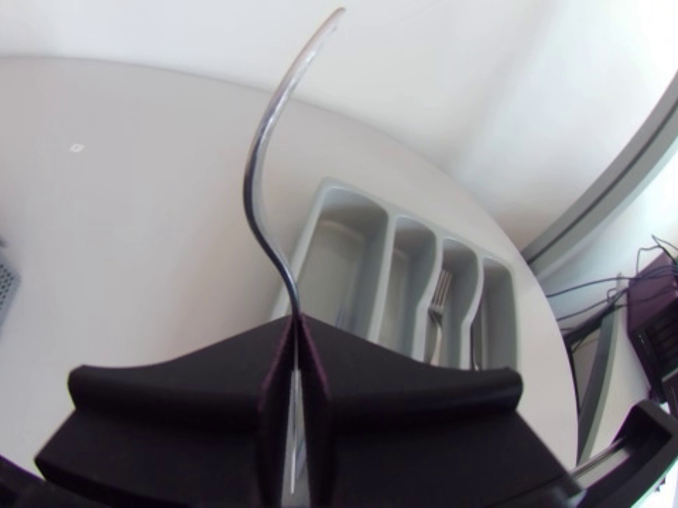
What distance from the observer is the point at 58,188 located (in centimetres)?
27.3

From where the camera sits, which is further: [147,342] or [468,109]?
[468,109]

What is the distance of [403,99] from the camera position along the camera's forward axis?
0.549 m

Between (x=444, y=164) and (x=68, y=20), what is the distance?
89.2cm

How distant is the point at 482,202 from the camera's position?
2.439 feet

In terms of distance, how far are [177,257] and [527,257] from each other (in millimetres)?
595

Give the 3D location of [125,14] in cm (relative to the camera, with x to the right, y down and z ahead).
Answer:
(-38.9, -45.4, 37.5)

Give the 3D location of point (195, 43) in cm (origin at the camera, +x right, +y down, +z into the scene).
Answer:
(-25.2, -38.7, 45.0)

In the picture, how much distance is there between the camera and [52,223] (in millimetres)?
250

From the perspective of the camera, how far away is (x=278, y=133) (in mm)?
466

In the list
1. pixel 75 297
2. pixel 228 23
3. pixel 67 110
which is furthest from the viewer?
pixel 228 23

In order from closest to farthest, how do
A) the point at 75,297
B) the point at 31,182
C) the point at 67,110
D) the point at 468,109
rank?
the point at 75,297 → the point at 31,182 → the point at 67,110 → the point at 468,109

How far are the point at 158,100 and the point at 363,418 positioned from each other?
54.6cm

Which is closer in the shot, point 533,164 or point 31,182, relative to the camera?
point 31,182

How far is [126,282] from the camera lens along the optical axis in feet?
0.852

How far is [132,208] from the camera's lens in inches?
11.98

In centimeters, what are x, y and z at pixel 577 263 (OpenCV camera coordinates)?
(71.1, 3.7, 76.2)

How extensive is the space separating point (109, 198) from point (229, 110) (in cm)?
25.0

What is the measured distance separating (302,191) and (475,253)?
9.31 inches

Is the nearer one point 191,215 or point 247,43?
point 191,215

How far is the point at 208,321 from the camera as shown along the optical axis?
27.6 cm

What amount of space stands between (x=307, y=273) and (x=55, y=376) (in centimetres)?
27.9

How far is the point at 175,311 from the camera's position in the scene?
0.879 feet
